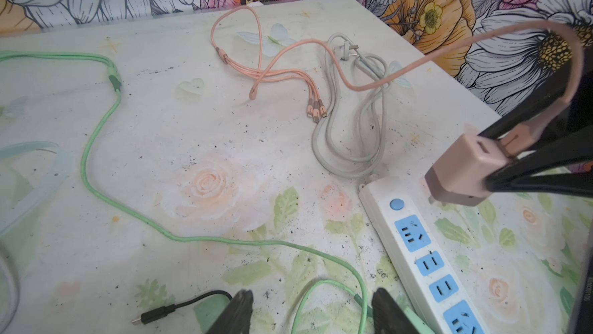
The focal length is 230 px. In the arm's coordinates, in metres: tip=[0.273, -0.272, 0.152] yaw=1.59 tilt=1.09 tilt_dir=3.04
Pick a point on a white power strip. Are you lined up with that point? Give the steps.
White power strip: pixel (427, 270)
Where the gripper would land if lowered vertically: (278, 326)
Gap right in the image ≈ 0.149 m
Gap up in the image ≈ 0.044 m
Image right, in the arm's axes = (cos(yaw), sin(yaw)) = (cos(1.59), sin(1.59)) = (-0.019, 1.000)
Image up, in the arm's axes = (-sin(yaw), cos(yaw)) = (-1.000, -0.019)
Move = gap right × image right + gap up × image up = 0.149 × (-0.019, 1.000) + 0.044 × (-1.000, -0.019) = (-0.047, 0.148) m
Target = tip + move = (0.273, -0.272) + (-0.047, 0.148) = (0.226, -0.124) m
Length of the move = √((-0.047)² + 0.148²) = 0.155 m
Lined up (within 0.02 m)? 0.155 ≥ 0.02, so no
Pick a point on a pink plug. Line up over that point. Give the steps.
Pink plug: pixel (462, 169)
Where the gripper would land if lowered vertically: (278, 326)
Gap right in the image ≈ 0.105 m
Gap up in the image ≈ 0.077 m
Image right, in the arm's axes = (cos(yaw), sin(yaw)) = (cos(1.59), sin(1.59)) = (-0.019, 1.000)
Image up, in the arm's axes = (-sin(yaw), cos(yaw)) = (-1.000, -0.019)
Move = gap right × image right + gap up × image up = 0.105 × (-0.019, 1.000) + 0.077 × (-1.000, -0.019) = (-0.079, 0.104) m
Target = tip + move = (0.273, -0.272) + (-0.079, 0.104) = (0.194, -0.168) m
Length of the move = √((-0.079)² + 0.104²) = 0.131 m
Lined up before moving (within 0.02 m)? 0.131 ≥ 0.02, so no
